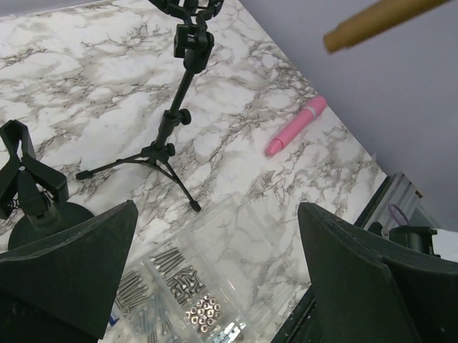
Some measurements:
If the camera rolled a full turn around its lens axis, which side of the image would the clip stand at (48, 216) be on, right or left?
left
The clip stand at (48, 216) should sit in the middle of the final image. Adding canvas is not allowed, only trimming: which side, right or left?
right
